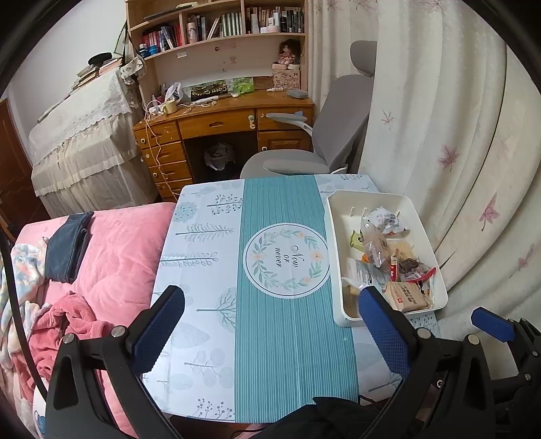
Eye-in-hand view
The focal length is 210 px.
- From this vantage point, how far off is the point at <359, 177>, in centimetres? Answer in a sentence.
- The camera is separated from the point at <359, 177> by 66.4 centimetres.
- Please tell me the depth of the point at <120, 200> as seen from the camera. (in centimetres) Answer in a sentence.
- Seen from the camera, the point at <120, 200> lies at a depth of 133.8 centimetres.
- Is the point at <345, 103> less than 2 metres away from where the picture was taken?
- yes
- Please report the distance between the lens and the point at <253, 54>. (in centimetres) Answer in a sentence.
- From the viewpoint of this photo, the point at <253, 54> is 115.2 centimetres away.
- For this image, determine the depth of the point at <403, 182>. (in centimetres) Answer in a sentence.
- In this image, the depth of the point at <403, 182> is roughly 52.9 centimetres.
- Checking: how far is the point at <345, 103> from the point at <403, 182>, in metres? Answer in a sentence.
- In the real scene, the point at <345, 103> and the point at <403, 182> are separated by 0.444 metres, point to point.
